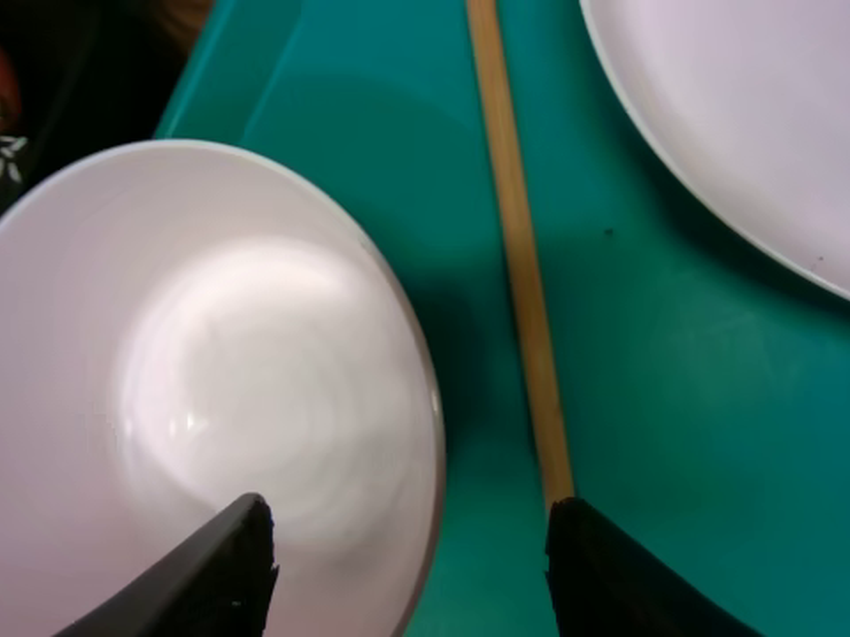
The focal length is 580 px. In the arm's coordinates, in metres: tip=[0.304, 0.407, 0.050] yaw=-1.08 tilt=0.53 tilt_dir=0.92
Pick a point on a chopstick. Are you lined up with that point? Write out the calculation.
Chopstick: at (546, 413)
Spot straight below the gripper: (413, 519)
Offset right in the picture ≈ 0.022 m
Offset up in the picture ≈ 0.014 m
Picture right, in the arm's axes = (cos(yaw), sin(yaw)) = (cos(-1.08), sin(-1.08)) = (0.471, -0.882)
Picture up, in the arm's axes = (-sin(yaw), cos(yaw)) = (0.882, 0.471)
Move = offset right × picture right + offset up × picture up = 0.022 × (0.471, -0.882) + 0.014 × (0.882, 0.471) = (0.023, -0.013) m
New position = tip + move = (0.304, 0.407) + (0.023, -0.013) = (0.327, 0.394) m
Distance to move = √(0.023² + (-0.013)²) = 0.026 m
Lined up (within 0.02 m)? 0.026 ≥ 0.02, so no
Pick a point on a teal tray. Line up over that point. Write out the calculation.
Teal tray: at (774, 423)
Spot straight below the gripper: (413, 519)
Offset right in the picture ≈ 0.071 m
Offset up in the picture ≈ 0.013 m
Picture right, in the arm's axes = (cos(yaw), sin(yaw)) = (cos(-1.08), sin(-1.08)) = (0.471, -0.882)
Picture up, in the arm's axes = (-sin(yaw), cos(yaw)) = (0.882, 0.471)
Move = offset right × picture right + offset up × picture up = 0.071 × (0.471, -0.882) + 0.013 × (0.882, 0.471) = (0.045, -0.056) m
New position = tip + move = (0.304, 0.407) + (0.045, -0.056) = (0.349, 0.351) m
Distance to move = √(0.045² + (-0.056)²) = 0.072 m
Lined up before moving (within 0.02 m)? 0.072 ≥ 0.02, so no
